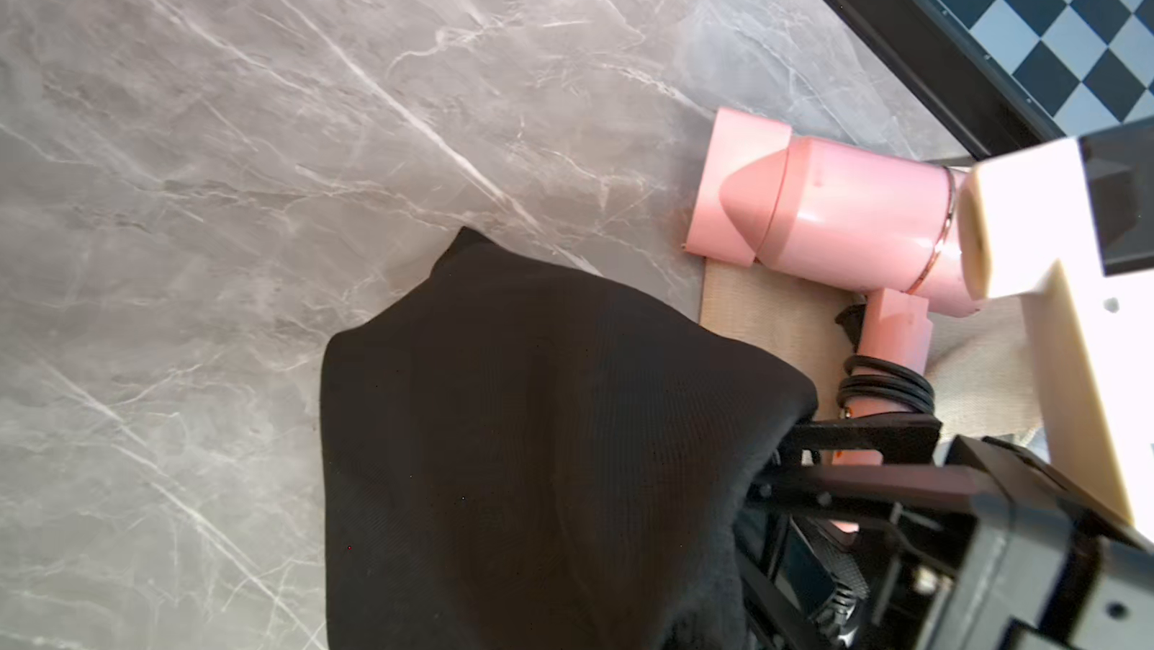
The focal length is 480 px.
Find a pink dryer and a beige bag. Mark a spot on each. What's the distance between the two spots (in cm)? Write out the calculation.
Pink dryer: pixel (831, 233), depth ≈ 23.6 cm
Beige bag: pixel (766, 313), depth ≈ 28.4 cm
Offset across the image ≈ 3.7 cm
Depth offset = 28.4 − 23.6 = 4.8 cm
Total distance = √(offset across the image² + depth offset²) = √(3.7² + 4.8²) = 6.1 cm
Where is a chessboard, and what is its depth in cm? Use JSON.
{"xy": [1058, 51], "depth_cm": 30.2}
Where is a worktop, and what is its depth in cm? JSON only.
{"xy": [197, 179], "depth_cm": 24.6}
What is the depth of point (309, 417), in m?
0.240
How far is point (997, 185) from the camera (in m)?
0.118
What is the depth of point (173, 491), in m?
0.226
